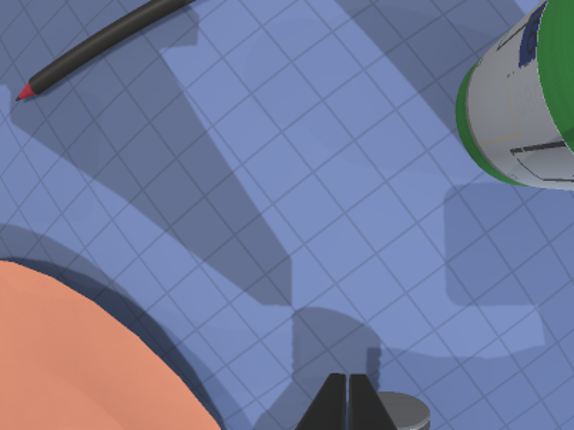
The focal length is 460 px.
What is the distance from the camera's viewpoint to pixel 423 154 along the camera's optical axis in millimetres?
143

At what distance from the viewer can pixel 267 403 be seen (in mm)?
159

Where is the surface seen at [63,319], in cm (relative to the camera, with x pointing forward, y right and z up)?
(15.3, -8.4, -3.6)

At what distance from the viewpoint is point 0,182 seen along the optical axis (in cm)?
16.9

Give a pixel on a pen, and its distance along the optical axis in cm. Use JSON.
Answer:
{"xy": [120, 32], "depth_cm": 14.9}

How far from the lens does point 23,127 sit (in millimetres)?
166

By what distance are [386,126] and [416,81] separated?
0.018m

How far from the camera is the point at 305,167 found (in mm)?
149

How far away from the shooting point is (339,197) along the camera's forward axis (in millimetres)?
149

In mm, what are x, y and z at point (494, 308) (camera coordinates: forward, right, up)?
(143, 71, -32)

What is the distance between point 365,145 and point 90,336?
11.7 centimetres

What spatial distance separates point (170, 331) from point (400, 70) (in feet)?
0.401

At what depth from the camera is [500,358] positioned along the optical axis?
0.144m

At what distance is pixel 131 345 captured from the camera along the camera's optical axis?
0.480ft
